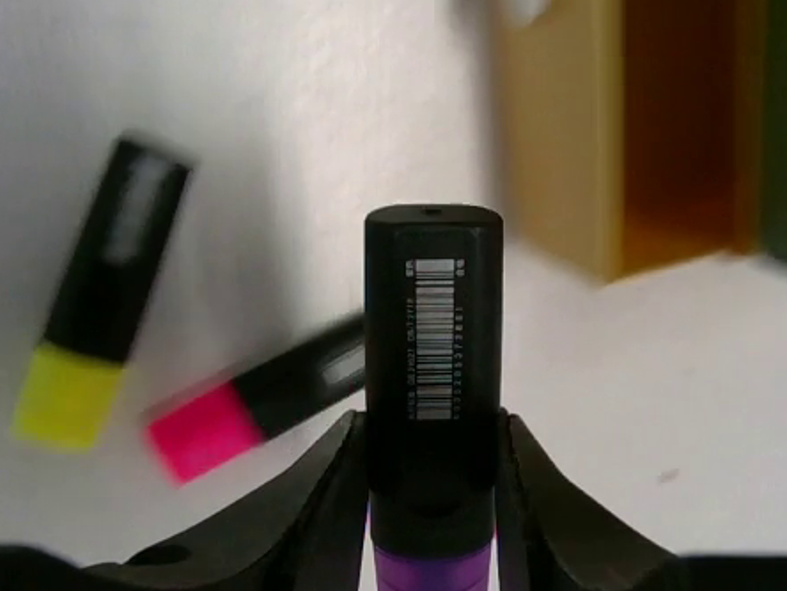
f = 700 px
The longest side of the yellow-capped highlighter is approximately 10 cm.
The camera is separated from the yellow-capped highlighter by 22 cm.
